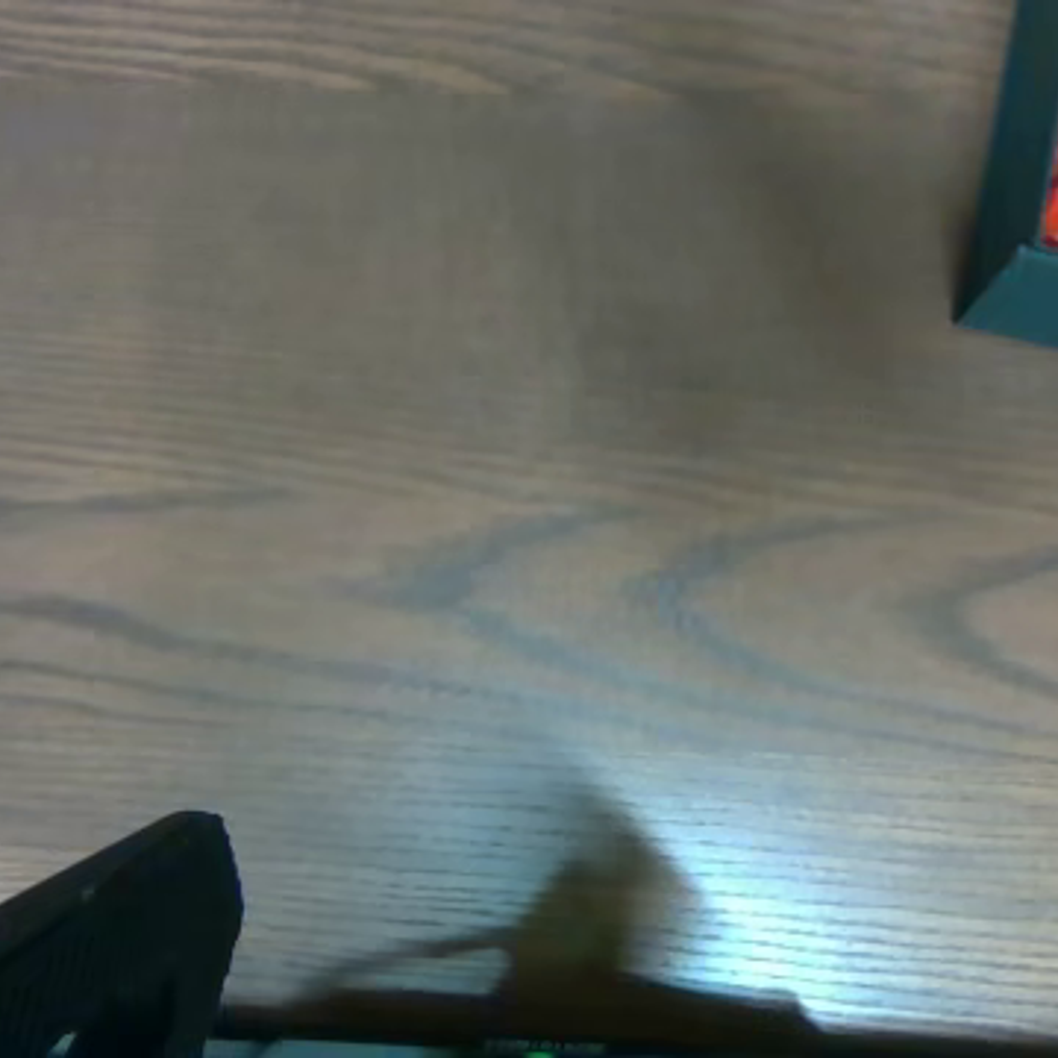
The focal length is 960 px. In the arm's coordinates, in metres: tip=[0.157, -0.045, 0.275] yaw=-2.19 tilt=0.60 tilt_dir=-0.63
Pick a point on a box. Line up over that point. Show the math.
Box: pixel (1053, 298)
Where the gripper would land: (652, 717)
Error right in the image: about 0.146 m
Error up in the image: about 0.156 m
Image right, in the arm's axes = (cos(yaw), sin(yaw)) = (cos(-2.19), sin(-2.19)) = (-0.580, -0.814)
Image up, in the arm's axes = (-sin(yaw), cos(yaw)) = (0.814, -0.580)
Move = error right * image right + error up * image up = 0.146 * (-0.580, -0.814) + 0.156 * (0.814, -0.580) = (0.042, -0.209) m
Goal = tip + move = (0.157, -0.045) + (0.042, -0.209) = (0.199, -0.254) m
Distance to move = sqrt(0.042^2 + (-0.209)^2) = 0.213 m
Already lined up (within 0.02 m)? 0.213 >= 0.02, so no
